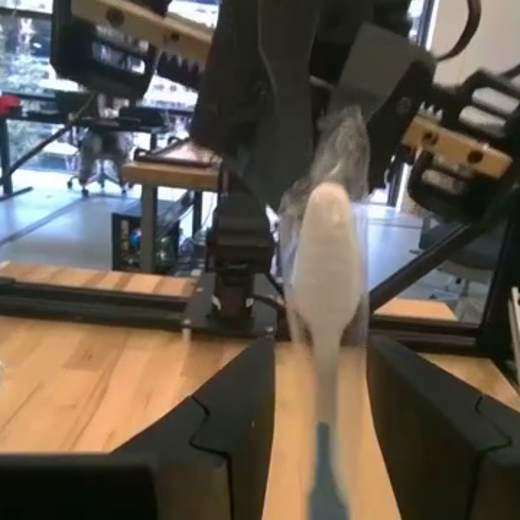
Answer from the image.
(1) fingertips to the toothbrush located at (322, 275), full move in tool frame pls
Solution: Move 0.002m to the left, 0.021m up and 0.009m back.
